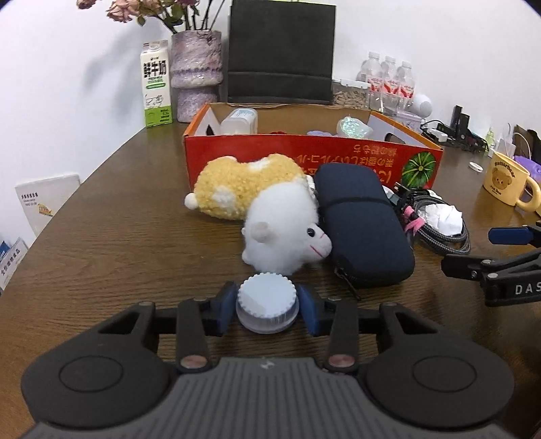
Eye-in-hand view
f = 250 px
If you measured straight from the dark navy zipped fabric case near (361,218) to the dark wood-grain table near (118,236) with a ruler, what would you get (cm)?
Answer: Approx. 22.5cm.
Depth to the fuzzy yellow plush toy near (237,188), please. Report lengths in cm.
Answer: Approx. 20.7cm.
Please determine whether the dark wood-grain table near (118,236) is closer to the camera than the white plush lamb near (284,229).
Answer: No.
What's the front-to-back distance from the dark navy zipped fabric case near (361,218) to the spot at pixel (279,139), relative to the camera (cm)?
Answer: Approx. 4.8cm.
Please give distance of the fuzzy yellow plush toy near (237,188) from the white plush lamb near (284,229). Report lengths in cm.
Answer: Approx. 6.2cm.
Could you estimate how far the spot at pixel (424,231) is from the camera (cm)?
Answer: Approx. 21.8cm.
